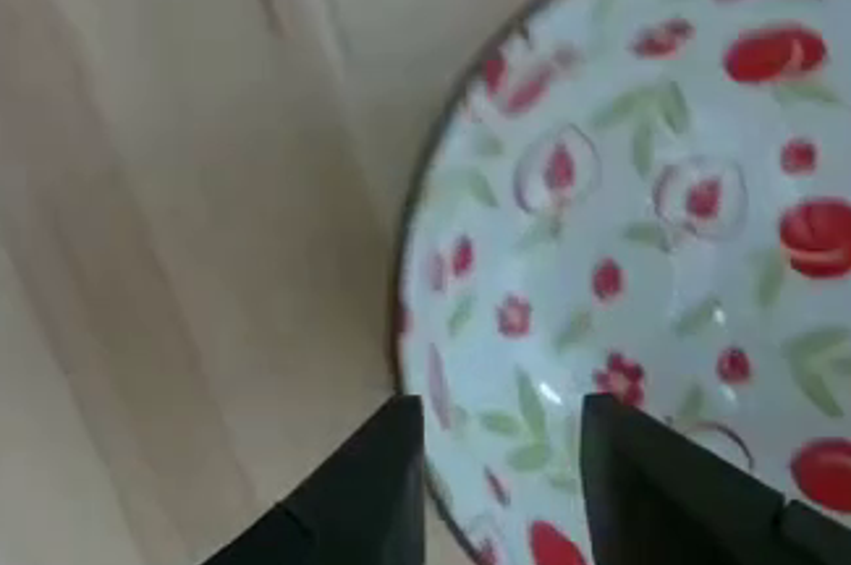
Compute the lateral displacement of the patterned bowl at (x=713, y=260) from the center of the fingertips.
Right: 0.048 m
How far forward, along the gripper's axis, is the patterned bowl from the tips of the jaws?
Around 0.080 m
